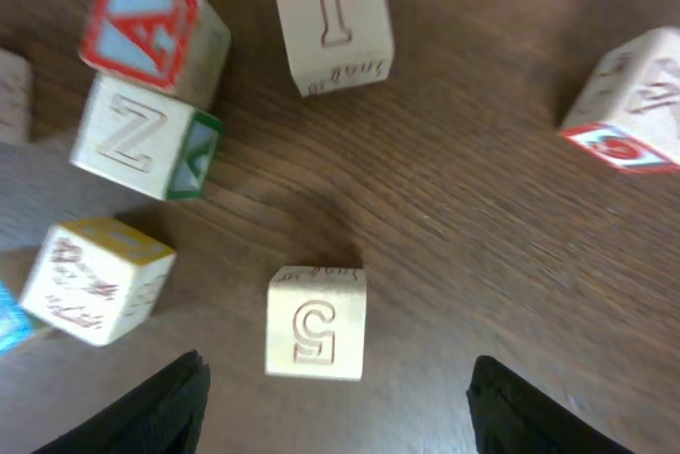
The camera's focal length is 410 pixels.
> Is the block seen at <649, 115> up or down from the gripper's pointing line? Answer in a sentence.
Go up.
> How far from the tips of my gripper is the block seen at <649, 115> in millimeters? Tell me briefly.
Close to 115 mm.
